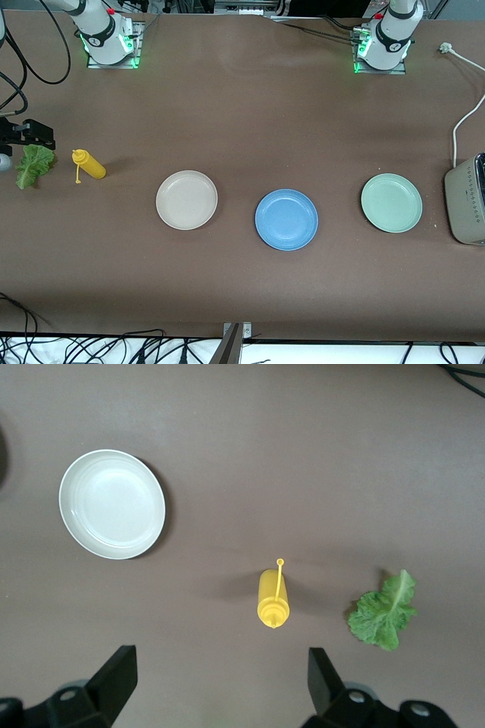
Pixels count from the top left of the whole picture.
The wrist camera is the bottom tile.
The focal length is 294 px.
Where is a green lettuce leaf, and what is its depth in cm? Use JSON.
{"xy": [384, 611], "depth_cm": 54.9}
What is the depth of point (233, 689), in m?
0.636
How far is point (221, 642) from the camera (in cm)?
61.2
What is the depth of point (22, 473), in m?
0.553
